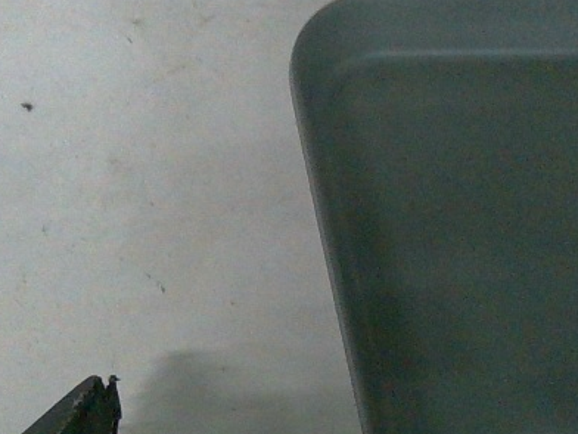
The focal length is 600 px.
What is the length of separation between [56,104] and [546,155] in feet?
0.428

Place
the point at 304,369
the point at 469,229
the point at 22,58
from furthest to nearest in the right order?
the point at 22,58 > the point at 469,229 > the point at 304,369

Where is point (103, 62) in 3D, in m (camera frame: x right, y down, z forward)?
(-0.051, -0.042, 0.166)

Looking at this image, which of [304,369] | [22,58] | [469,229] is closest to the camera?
[304,369]

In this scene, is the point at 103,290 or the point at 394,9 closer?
the point at 103,290

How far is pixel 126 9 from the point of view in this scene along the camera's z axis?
7.07 inches

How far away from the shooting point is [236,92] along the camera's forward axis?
165 millimetres

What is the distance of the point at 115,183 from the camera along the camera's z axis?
14.3 cm

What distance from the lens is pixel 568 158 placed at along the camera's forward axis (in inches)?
6.37

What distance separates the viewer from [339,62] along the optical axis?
0.547ft

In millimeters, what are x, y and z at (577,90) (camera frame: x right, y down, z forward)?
(86, -38, 179)

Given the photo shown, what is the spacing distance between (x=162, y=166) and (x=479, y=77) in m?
0.096

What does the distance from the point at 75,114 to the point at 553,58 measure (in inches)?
5.58

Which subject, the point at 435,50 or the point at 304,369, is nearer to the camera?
the point at 304,369

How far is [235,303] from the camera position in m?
0.127

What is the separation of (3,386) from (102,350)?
0.063ft

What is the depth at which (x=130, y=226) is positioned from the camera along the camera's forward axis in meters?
0.136

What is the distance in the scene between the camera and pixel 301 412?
114 millimetres

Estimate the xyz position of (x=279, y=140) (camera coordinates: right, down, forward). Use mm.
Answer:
(-3, -20, 156)

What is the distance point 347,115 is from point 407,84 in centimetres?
2.3

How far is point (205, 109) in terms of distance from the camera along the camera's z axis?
0.524 ft

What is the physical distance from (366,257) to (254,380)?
0.038 m

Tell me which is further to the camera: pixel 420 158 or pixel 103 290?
pixel 420 158
